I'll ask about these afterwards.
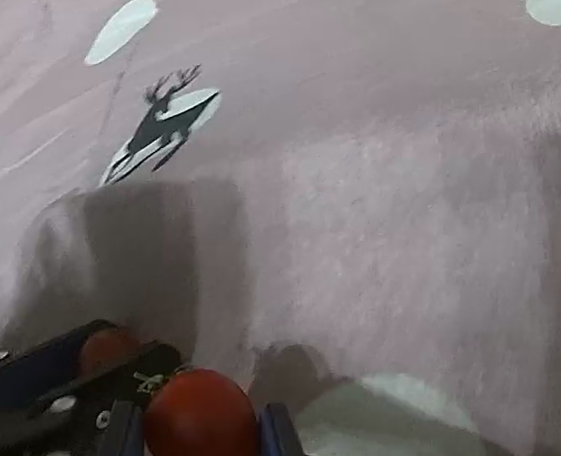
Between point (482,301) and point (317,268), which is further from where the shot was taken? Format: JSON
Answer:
{"estimate": "point (317,268)"}
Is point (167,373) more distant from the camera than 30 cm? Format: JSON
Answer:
{"estimate": false}
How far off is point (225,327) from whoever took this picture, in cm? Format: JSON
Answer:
{"estimate_cm": 16.0}
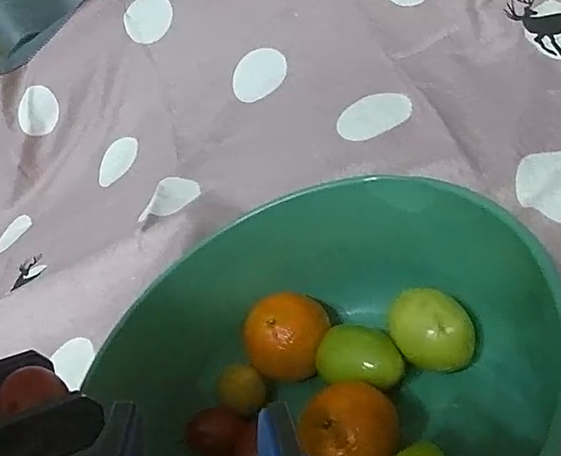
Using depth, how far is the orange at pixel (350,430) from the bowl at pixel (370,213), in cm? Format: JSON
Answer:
{"estimate_cm": 10.1}
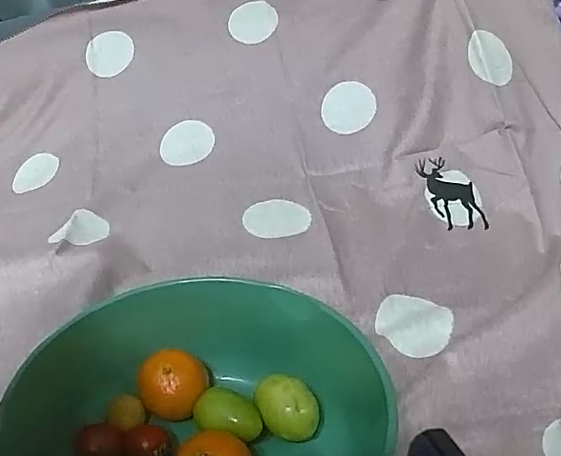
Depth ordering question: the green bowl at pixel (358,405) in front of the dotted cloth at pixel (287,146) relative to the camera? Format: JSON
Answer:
{"estimate": true}
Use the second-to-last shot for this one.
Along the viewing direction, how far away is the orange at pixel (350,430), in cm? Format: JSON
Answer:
{"estimate_cm": 18.5}
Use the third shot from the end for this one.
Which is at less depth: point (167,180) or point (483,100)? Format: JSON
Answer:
{"estimate": "point (483,100)"}
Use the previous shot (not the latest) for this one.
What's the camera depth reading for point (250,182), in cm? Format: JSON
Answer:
{"estimate_cm": 43.1}
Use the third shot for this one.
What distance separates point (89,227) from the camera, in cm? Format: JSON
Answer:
{"estimate_cm": 48.9}
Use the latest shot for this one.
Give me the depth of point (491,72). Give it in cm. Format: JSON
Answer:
{"estimate_cm": 54.9}
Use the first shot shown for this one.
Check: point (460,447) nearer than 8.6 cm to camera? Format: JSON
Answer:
{"estimate": false}
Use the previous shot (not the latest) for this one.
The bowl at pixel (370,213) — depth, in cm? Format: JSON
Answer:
{"estimate_cm": 24.0}
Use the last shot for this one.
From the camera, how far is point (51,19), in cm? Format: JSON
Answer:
{"estimate_cm": 63.8}
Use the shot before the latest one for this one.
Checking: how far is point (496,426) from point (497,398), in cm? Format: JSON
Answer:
{"estimate_cm": 1.2}
